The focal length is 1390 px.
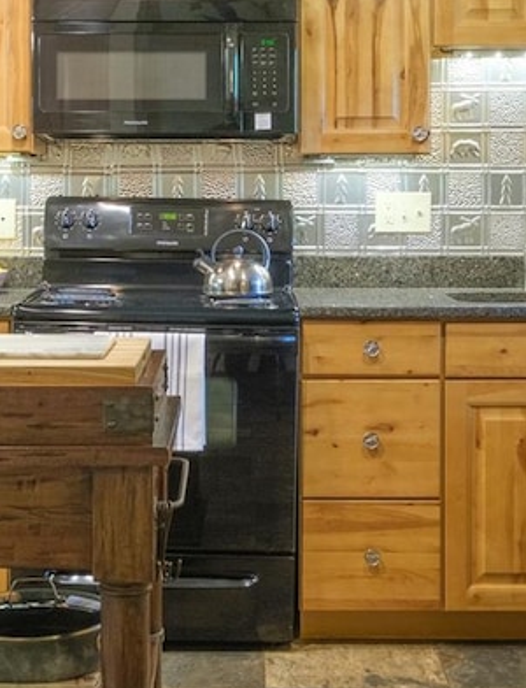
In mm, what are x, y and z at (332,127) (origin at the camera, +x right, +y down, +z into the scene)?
(196, -615, 3968)

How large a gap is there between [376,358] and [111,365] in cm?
166

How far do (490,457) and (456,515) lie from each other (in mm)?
176

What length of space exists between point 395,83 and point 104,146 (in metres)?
0.91

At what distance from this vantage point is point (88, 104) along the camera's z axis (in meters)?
3.88

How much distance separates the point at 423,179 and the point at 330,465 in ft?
3.47

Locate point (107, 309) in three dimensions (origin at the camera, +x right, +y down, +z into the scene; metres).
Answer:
(-0.41, -0.09, 3.62)

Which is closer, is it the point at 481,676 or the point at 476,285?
the point at 481,676

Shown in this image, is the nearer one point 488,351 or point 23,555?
point 23,555

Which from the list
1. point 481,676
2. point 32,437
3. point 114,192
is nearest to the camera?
point 32,437

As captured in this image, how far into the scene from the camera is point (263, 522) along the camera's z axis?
367cm

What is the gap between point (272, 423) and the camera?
3.63 meters

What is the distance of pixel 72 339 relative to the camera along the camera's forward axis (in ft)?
7.67

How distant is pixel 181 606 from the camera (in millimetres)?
3656

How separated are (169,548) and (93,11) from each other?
1498 mm

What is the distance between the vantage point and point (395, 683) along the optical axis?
11.2ft

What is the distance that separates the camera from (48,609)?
236 cm

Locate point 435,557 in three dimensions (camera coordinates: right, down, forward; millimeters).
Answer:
(454, 562, 3702)

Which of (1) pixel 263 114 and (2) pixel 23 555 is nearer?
(2) pixel 23 555

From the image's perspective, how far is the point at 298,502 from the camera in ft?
12.1

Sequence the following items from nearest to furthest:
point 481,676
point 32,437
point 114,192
point 32,437, point 481,676, point 114,192

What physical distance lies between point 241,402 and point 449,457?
1.87 feet

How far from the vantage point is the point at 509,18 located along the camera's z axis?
3.94m
